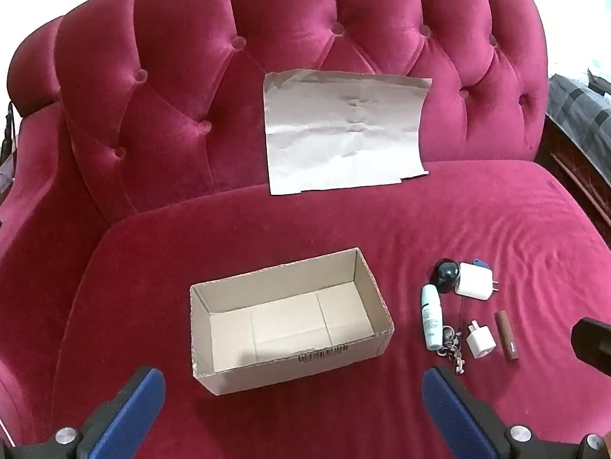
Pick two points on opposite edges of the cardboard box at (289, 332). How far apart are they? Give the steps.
True span: about 13.5 cm
Edges: (274, 266), (299, 377)
Apparent span = sqrt((299 - 274)^2 + (377 - 266)^2) = 114 px
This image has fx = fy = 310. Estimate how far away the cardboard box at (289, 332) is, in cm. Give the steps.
Distance from the camera = focal length * true span / apparent span = 310 * 13.5 / 114 = 36.7 cm
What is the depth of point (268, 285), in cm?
39.5
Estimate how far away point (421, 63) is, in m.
0.46
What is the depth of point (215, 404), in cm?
34.2
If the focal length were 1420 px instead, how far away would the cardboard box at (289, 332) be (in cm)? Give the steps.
Distance from the camera = focal length * true span / apparent span = 1420 * 13.5 / 114 = 168.2 cm
